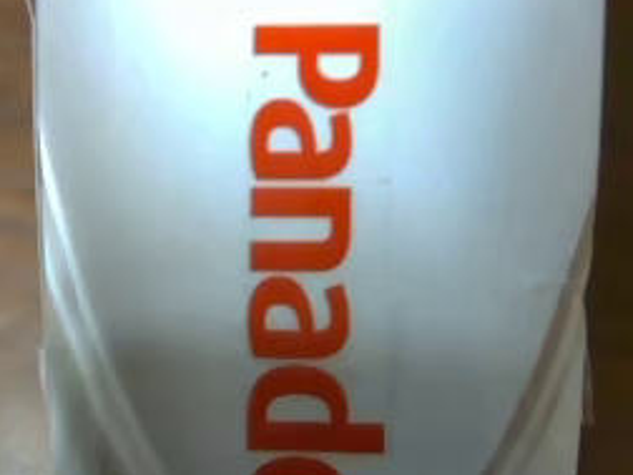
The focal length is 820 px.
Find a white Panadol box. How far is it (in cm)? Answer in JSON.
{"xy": [320, 116], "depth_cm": 7.2}
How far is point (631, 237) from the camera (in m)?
0.107
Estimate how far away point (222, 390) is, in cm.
7.4
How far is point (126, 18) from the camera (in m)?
0.073
